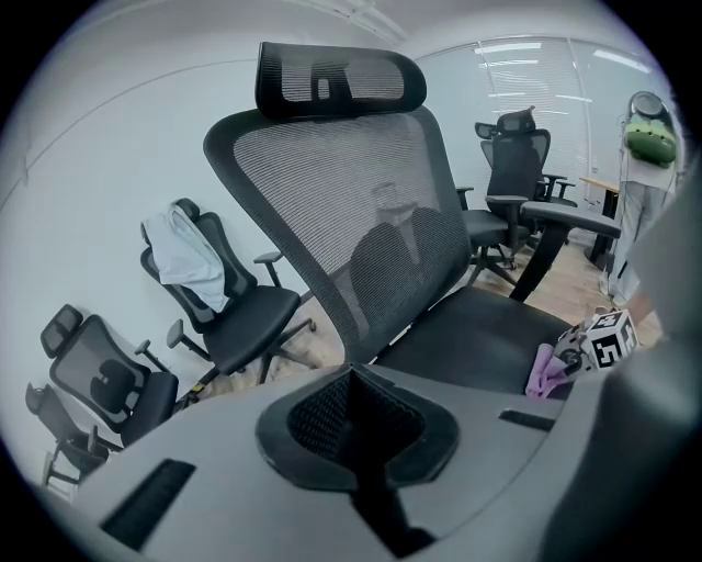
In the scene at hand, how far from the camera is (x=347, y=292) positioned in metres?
0.268

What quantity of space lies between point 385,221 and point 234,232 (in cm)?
105.3

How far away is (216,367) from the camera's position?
50.8 cm

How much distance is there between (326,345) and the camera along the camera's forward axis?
3.344 feet

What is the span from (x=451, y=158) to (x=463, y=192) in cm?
99.5

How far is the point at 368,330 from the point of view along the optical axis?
294 millimetres

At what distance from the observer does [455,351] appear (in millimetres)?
346

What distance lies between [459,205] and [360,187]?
0.290 metres

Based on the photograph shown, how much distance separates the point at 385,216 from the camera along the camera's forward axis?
291 millimetres

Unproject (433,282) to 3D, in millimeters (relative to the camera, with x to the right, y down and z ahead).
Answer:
(203, -2, 377)

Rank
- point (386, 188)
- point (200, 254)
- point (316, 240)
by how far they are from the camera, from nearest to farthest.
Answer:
point (316, 240) < point (386, 188) < point (200, 254)

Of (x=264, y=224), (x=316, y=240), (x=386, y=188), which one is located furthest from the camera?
(x=386, y=188)

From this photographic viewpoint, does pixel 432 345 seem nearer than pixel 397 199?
No

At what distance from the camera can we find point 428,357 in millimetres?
363

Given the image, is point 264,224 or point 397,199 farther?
point 397,199

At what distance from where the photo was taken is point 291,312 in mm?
743

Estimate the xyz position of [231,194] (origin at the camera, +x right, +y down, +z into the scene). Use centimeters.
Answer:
(-15.2, -11.4, 17.2)

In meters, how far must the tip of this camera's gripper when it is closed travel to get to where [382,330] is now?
0.217

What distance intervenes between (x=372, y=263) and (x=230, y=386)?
1.310 meters

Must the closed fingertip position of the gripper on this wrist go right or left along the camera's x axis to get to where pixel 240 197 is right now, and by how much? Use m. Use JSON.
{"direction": "left", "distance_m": 0.151}

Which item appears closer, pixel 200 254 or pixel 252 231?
pixel 200 254

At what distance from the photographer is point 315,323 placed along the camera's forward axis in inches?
46.00

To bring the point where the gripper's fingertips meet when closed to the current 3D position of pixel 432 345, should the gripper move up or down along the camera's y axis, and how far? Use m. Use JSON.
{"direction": "down", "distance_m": 0.106}

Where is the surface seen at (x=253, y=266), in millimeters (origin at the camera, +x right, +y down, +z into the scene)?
(-666, -119, 1055)

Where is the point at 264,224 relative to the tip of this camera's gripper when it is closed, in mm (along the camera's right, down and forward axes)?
(-121, -132, 90)

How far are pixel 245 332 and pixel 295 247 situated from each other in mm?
666

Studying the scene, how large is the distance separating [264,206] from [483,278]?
135.0 cm
